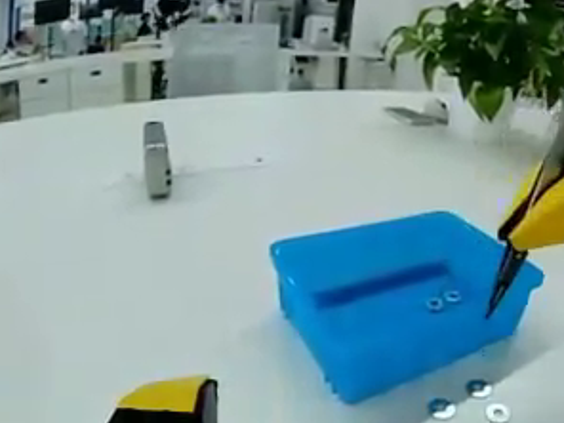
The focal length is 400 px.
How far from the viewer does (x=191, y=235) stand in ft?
1.350

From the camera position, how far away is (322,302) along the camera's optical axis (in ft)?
0.996

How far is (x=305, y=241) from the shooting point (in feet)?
0.963

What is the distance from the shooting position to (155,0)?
4558 millimetres

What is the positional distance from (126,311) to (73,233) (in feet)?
0.540

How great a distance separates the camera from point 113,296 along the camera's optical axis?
1.052 ft

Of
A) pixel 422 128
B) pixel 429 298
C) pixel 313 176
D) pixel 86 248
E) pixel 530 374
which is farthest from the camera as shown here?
pixel 422 128

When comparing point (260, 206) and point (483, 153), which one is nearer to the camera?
point (260, 206)

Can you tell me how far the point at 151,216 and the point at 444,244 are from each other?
31.9cm

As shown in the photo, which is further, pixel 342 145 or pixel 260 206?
pixel 342 145

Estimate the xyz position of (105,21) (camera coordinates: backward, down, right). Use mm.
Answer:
(-4428, -2274, -2450)

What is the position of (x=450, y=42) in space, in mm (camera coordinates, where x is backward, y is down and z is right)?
(-651, -317, 298)

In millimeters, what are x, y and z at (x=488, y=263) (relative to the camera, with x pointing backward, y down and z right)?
(-289, 44, 163)

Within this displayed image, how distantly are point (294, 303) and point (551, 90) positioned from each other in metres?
0.671

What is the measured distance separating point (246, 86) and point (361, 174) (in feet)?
4.060

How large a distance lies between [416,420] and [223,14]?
5307mm

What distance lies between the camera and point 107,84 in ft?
7.480

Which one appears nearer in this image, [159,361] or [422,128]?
[159,361]

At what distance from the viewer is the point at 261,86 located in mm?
1693

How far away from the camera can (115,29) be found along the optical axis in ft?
14.727

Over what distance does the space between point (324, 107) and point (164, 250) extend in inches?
26.60

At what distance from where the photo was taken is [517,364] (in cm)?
23.1

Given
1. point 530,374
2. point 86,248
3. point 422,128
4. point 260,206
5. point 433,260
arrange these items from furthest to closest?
point 422,128
point 260,206
point 86,248
point 433,260
point 530,374
